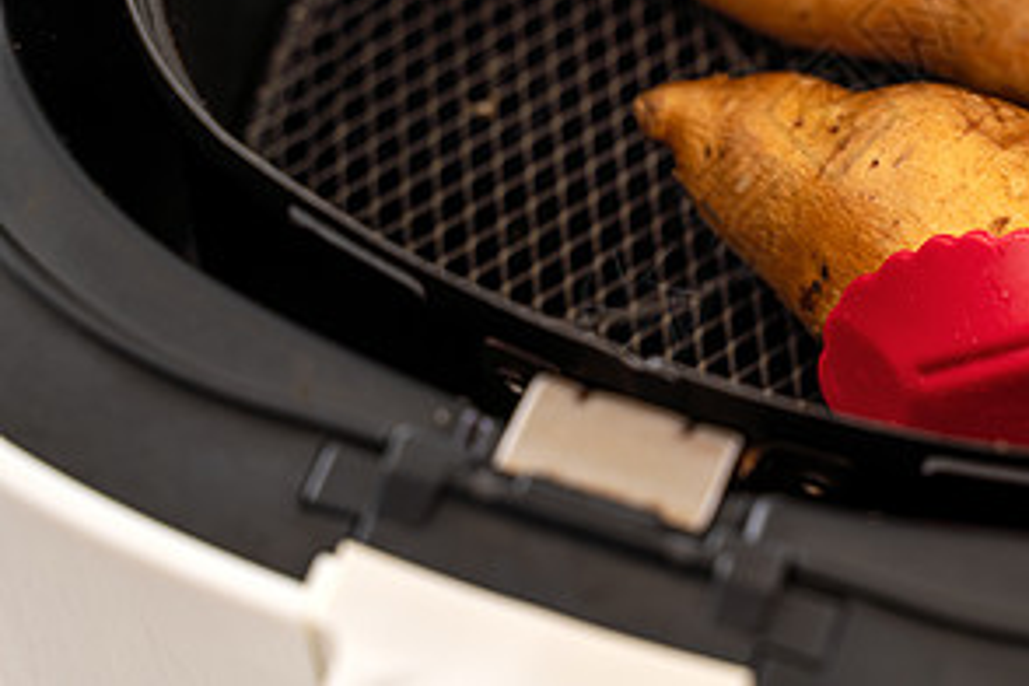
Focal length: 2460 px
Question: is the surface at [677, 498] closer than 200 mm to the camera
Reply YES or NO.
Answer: NO.

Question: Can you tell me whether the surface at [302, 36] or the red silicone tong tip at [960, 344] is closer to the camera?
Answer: The red silicone tong tip at [960, 344].

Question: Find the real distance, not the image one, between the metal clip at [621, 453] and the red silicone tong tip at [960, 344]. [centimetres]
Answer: About 6.7 cm.

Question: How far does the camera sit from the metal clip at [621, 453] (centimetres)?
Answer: About 33.8 cm.

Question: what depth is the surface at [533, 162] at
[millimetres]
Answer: About 467 mm.

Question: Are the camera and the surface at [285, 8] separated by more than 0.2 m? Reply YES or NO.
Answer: YES.

